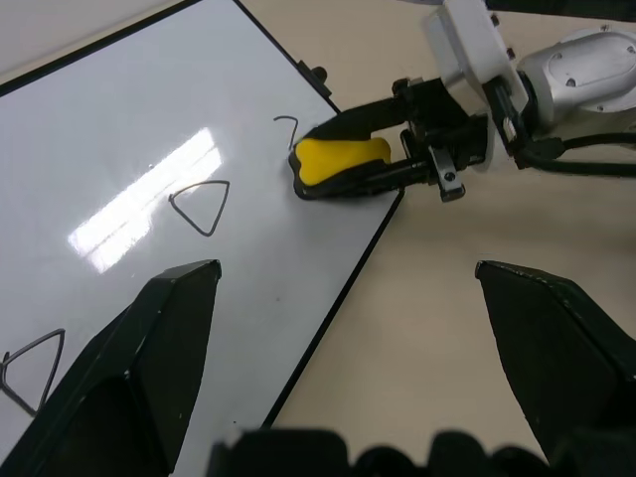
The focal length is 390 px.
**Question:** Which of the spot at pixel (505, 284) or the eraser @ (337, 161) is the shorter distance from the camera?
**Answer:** spot at pixel (505, 284)

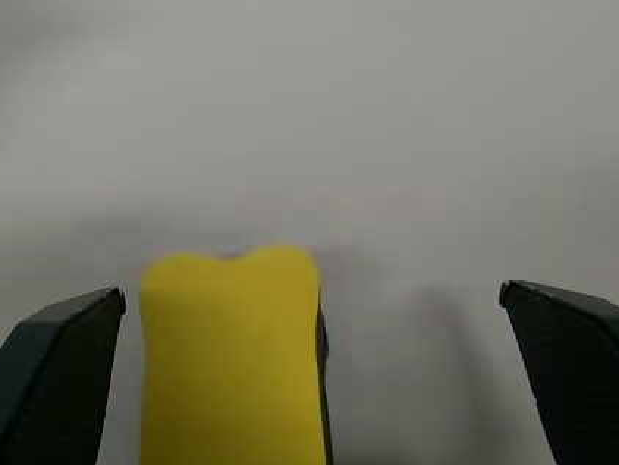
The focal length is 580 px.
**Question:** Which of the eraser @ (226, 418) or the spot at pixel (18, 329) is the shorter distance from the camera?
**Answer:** spot at pixel (18, 329)

